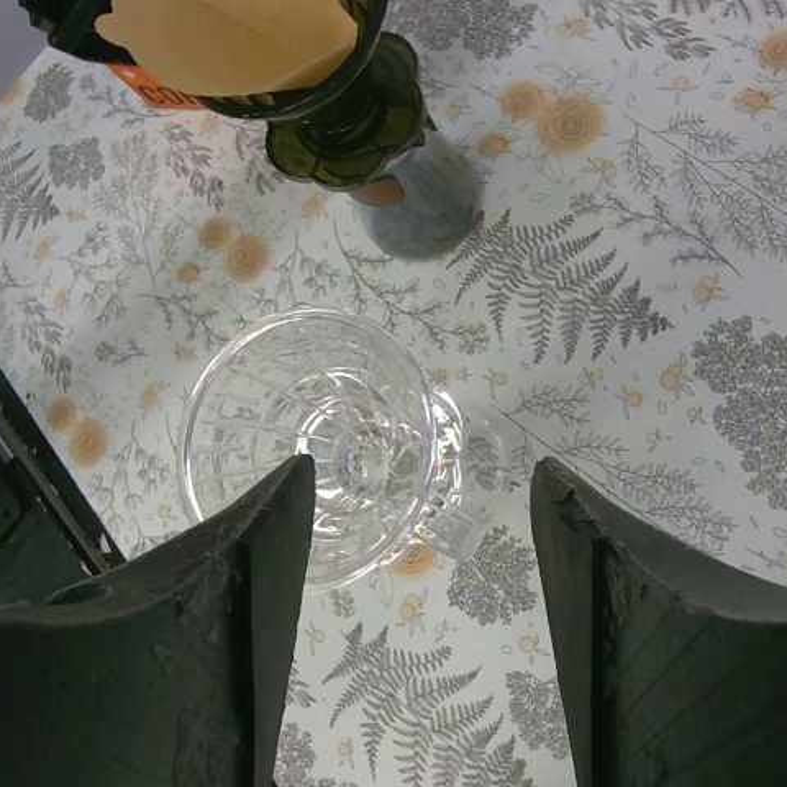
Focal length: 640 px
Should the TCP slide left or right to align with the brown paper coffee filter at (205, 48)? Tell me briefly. My answer: left.
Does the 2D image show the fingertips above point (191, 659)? Yes.
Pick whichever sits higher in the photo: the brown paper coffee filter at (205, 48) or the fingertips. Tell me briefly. In the photo, the brown paper coffee filter at (205, 48) appears higher than the fingertips.
